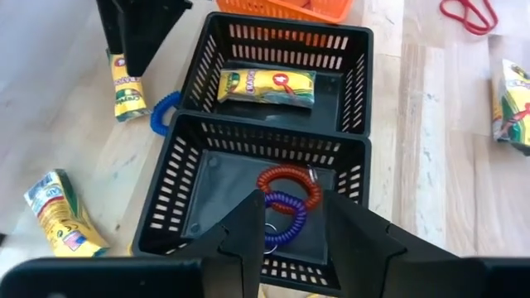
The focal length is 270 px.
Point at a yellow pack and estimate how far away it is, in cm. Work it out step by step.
Location: (267, 87)
Endpoints: (218, 83), (313, 89)
Span in pixels = sqrt((313 - 218)^2 + (89 - 83)^2) = 95 px
Physical span: about 9.4 cm
Distance from the camera = focal length * physical span / span in pixels = 270 * 9.4 / 95 = 26.7 cm
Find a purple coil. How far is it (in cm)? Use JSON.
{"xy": [282, 222], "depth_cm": 23.2}
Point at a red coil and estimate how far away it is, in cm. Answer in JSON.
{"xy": [287, 187], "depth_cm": 24.2}
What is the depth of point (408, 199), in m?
0.240
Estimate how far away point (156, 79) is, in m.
0.293
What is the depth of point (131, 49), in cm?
20.9
